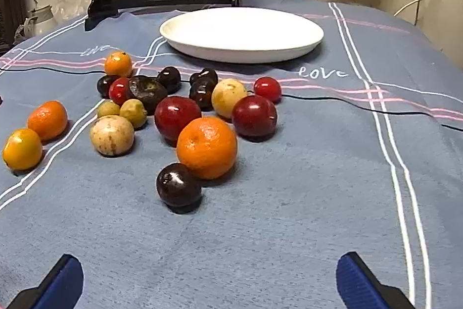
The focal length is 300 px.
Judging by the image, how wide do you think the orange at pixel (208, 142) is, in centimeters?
5 centimeters or so.
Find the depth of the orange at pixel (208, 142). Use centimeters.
About 21 centimeters.
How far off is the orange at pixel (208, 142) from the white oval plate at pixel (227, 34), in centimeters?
34 centimeters
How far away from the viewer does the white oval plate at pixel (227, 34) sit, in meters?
Its depth is about 0.48 meters.
